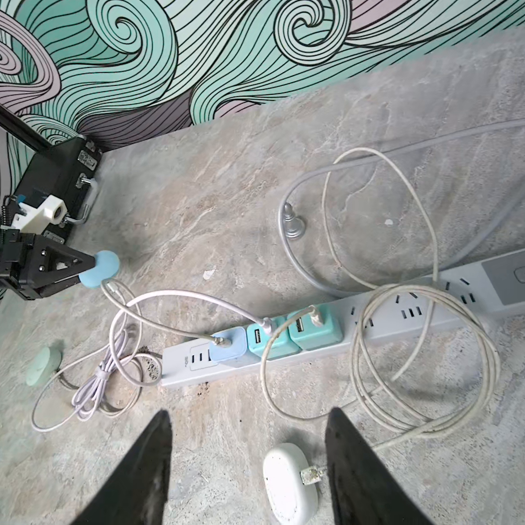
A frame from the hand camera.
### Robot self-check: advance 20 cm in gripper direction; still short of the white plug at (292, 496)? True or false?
False.

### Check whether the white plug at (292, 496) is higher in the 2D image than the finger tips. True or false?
False.

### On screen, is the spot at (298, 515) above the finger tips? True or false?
False.

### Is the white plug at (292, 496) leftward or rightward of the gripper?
Right.

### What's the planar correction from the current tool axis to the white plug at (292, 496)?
4.4 cm right and 21.8 cm down.

